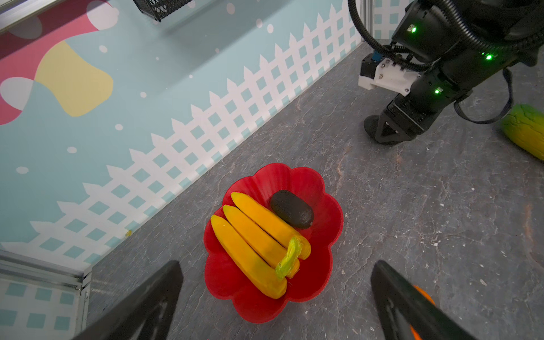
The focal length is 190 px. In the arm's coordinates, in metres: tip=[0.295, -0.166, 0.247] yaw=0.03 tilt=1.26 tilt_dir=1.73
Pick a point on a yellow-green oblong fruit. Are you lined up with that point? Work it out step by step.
Yellow-green oblong fruit: at (252, 265)
Spot straight below the gripper: (336, 327)
Error right in the picture ≈ -0.109 m
Error up in the picture ≈ 0.075 m
Picture right, in the arm's axes = (cos(yaw), sin(yaw)) = (cos(0.03), sin(0.03)) = (1.000, 0.030)
Picture up, in the arm's axes = (-sin(yaw), cos(yaw)) = (-0.030, 1.000)
Move = error right · picture right + error up · picture up = -0.109 · (1.000, 0.030) + 0.075 · (-0.030, 1.000) = (-0.111, 0.072) m
Target = tip + move = (0.295, -0.166) + (-0.111, 0.072) = (0.184, -0.094) m
Length of the move = √((-0.111)² + 0.072²) = 0.132 m
Lined up (within 0.02 m)? 0.132 ≥ 0.02, so no
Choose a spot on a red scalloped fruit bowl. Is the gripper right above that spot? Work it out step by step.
Red scalloped fruit bowl: at (229, 285)
Spot straight below the gripper: (336, 327)
Error right in the picture ≈ -0.149 m
Error up in the picture ≈ 0.053 m
Picture right, in the arm's axes = (cos(yaw), sin(yaw)) = (cos(0.03), sin(0.03)) = (1.000, 0.030)
Picture up, in the arm's axes = (-sin(yaw), cos(yaw)) = (-0.030, 1.000)
Move = error right · picture right + error up · picture up = -0.149 · (1.000, 0.030) + 0.053 · (-0.030, 1.000) = (-0.151, 0.049) m
Target = tip + move = (0.295, -0.166) + (-0.151, 0.049) = (0.144, -0.117) m
Length of the move = √((-0.151)² + 0.049²) = 0.159 m
Lined up (within 0.02 m)? 0.159 ≥ 0.02, so no
